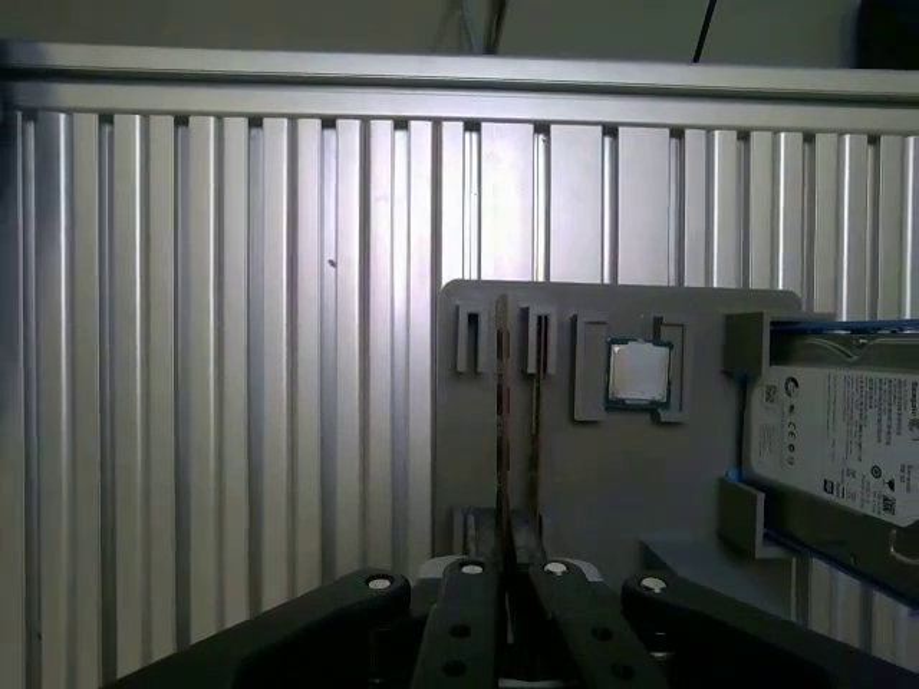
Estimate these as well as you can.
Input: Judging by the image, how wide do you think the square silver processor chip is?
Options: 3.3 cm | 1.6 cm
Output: 3.3 cm
